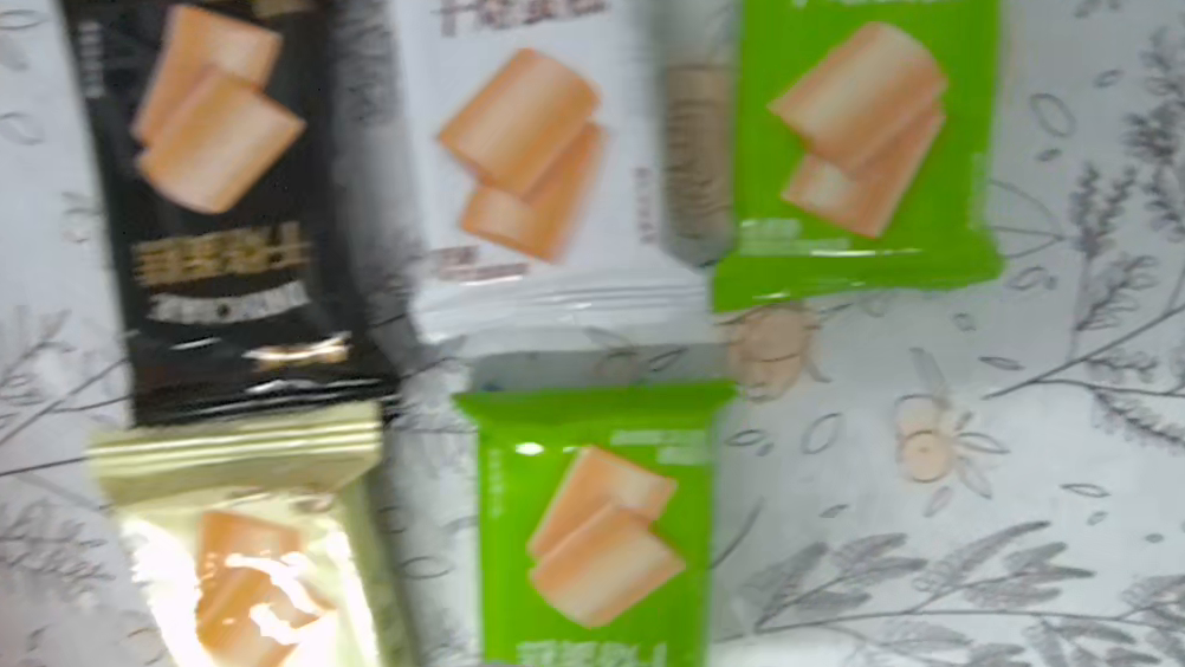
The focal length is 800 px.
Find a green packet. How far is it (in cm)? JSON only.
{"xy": [591, 460], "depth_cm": 14.6}
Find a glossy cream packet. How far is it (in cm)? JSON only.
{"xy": [245, 515], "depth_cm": 14.5}
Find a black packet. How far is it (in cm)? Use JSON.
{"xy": [245, 317], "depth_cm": 14.2}
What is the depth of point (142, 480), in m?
0.147
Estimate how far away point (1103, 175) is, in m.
0.150
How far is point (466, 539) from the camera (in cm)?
16.5
